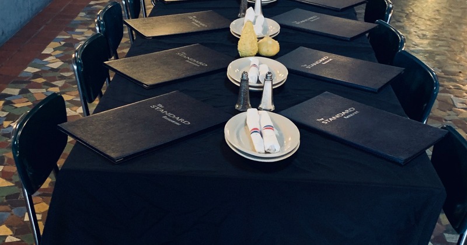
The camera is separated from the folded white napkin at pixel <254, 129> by 159.3 cm.
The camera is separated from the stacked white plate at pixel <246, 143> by 159.7 cm.
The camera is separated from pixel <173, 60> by 196.4 cm.
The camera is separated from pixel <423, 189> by 151.4 cm.
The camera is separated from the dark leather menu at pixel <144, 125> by 163.7 cm.
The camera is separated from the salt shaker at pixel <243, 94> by 171.6 cm.
